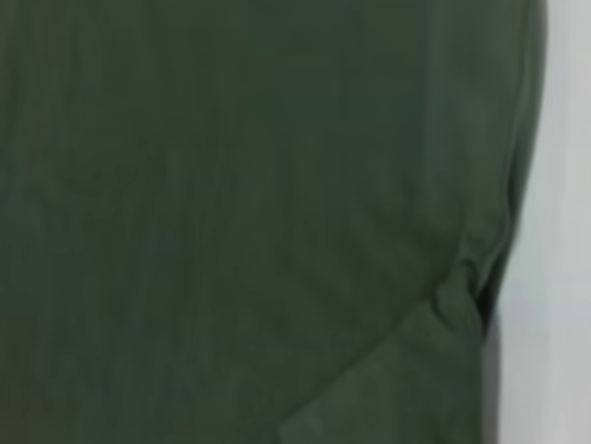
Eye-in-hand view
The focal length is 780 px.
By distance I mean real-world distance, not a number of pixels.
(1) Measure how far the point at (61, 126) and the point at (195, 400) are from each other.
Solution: 152 mm
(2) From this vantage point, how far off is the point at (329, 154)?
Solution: 297 mm
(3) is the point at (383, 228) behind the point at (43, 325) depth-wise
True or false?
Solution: false
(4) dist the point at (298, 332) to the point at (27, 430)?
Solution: 126 mm
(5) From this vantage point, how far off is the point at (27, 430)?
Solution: 320 mm
